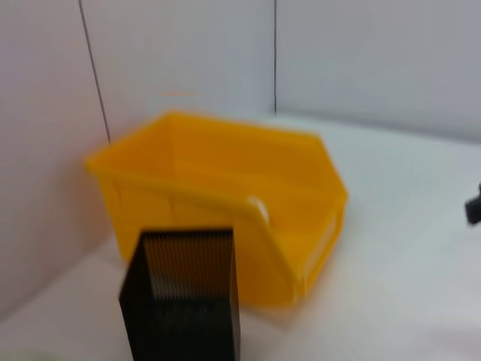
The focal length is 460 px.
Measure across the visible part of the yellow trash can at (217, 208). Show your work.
True span: about 23.7 cm
Edges: (102, 190), (339, 229)
Span in pixels = sqrt((339 - 102)^2 + (229 - 190)^2) = 240 px
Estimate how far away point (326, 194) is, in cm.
46.7
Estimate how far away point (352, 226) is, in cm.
52.4
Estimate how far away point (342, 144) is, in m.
0.708
